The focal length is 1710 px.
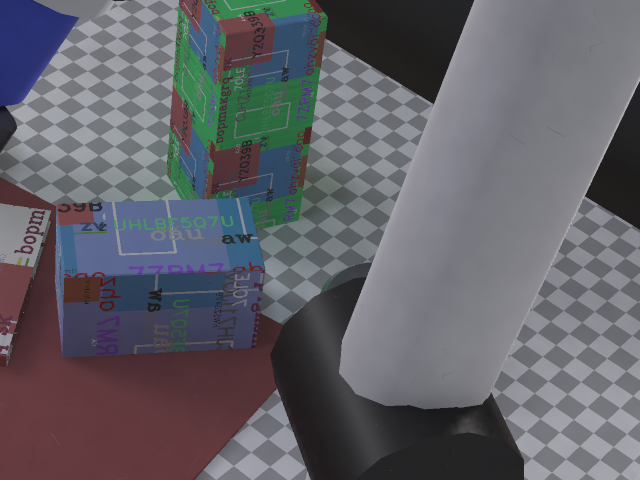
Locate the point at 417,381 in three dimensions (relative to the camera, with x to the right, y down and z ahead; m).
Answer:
(0.046, 0.066, 0.802)

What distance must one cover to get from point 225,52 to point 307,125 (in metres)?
0.101

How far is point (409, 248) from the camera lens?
771mm

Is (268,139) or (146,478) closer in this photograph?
(146,478)

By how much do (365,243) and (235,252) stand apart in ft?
0.517

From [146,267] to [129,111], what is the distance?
0.848ft

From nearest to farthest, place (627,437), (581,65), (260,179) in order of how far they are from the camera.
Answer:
1. (581,65)
2. (627,437)
3. (260,179)

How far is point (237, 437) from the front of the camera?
1.064 metres

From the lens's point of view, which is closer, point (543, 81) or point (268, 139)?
point (543, 81)

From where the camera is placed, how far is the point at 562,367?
1142 mm

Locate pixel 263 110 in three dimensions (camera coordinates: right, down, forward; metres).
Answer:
(-0.037, -0.085, 1.130)

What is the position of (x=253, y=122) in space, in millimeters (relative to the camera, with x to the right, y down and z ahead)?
(-44, -78, 1133)

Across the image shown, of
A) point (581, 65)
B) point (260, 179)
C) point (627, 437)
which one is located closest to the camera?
point (581, 65)

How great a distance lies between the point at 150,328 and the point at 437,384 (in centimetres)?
32.9

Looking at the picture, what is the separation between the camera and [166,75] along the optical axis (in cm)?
132.5

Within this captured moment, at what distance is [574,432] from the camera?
3.608ft

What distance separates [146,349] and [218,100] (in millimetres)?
167

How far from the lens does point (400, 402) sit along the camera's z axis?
81.2 cm

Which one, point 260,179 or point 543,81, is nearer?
point 543,81

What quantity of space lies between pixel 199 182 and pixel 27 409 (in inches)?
8.31

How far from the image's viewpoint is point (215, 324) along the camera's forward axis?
1095 mm

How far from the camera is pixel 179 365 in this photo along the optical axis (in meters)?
1.099

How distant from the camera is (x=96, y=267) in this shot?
1.052 meters
